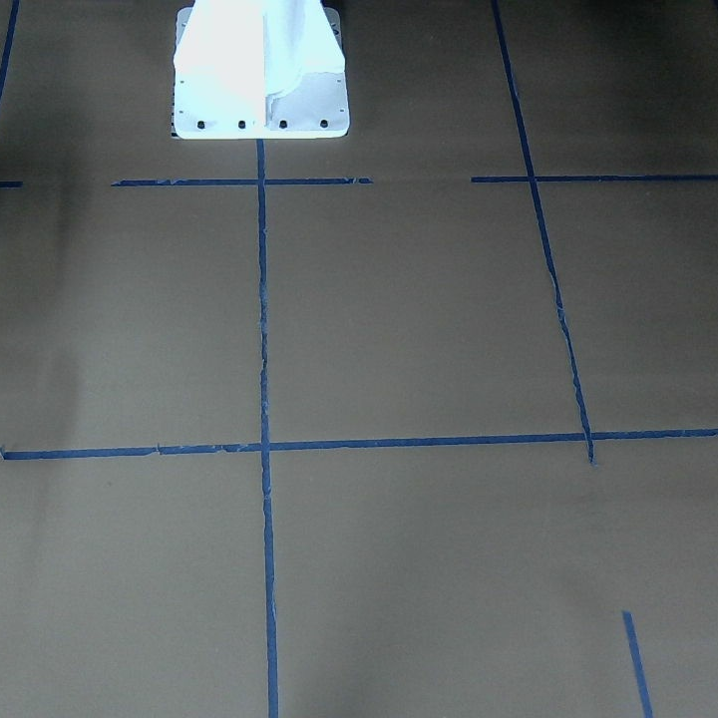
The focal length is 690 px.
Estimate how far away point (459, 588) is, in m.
0.775
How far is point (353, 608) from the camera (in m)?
0.761
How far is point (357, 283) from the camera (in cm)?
93.3
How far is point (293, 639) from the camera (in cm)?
74.6
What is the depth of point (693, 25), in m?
1.178
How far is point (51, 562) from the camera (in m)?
0.770
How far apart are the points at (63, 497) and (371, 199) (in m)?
0.575
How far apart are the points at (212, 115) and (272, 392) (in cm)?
44.8
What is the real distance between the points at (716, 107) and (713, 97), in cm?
2.4
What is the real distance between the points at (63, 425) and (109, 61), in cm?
59.8
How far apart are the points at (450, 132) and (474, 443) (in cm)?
50.0
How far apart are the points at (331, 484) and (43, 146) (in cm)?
64.9
